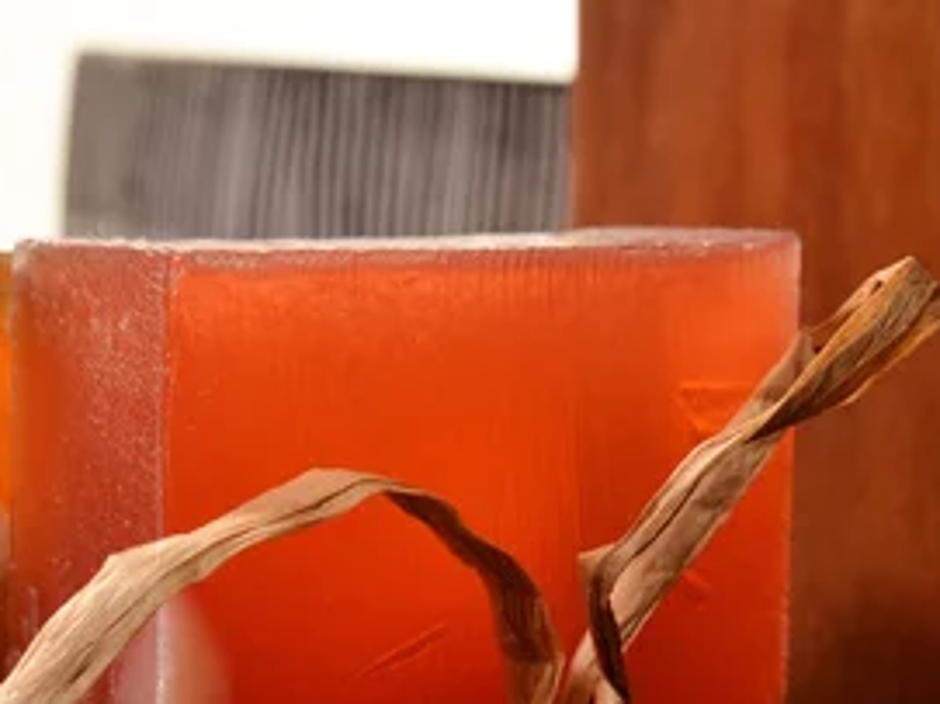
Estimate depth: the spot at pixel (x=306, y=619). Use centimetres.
30.4

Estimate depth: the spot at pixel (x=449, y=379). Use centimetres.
30.8

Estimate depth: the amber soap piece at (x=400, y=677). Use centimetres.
30.7

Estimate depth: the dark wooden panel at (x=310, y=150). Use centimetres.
44.6

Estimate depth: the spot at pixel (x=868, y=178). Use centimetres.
35.3

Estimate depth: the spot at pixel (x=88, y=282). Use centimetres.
30.7

